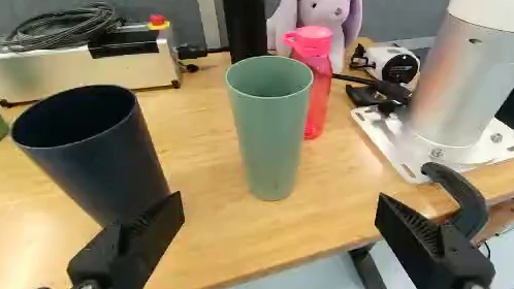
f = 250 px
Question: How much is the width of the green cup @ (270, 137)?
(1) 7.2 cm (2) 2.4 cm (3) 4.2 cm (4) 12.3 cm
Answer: (1) 7.2 cm

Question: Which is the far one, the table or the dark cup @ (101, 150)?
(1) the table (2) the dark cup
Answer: (1) the table

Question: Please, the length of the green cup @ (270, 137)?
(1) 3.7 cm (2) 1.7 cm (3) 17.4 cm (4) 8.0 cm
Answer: (3) 17.4 cm

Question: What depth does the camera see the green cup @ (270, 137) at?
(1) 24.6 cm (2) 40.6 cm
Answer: (1) 24.6 cm

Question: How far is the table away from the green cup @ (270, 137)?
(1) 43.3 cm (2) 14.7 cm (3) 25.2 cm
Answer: (2) 14.7 cm

